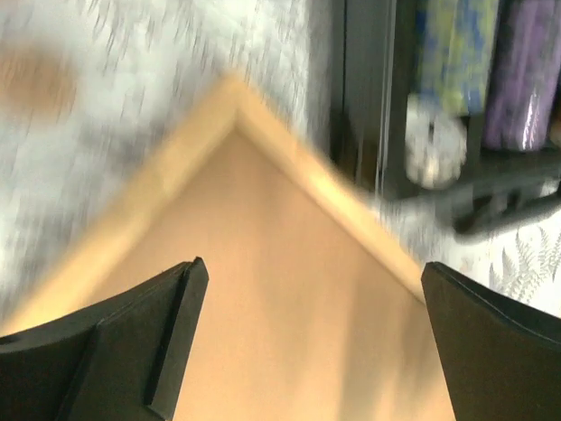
Operator: Tell me by how much the spot at (257,259) is farther from the camera than the spot at (462,117). No need to be exact.
Robot: 1 inch.
Operator: Which is more close to camera, the spot at (292,392) or the spot at (230,204)?
Robot: The spot at (230,204).
Operator: Tell me the distance from the viewpoint to the spot at (155,137). No need to be exact.
Robot: 7 inches.
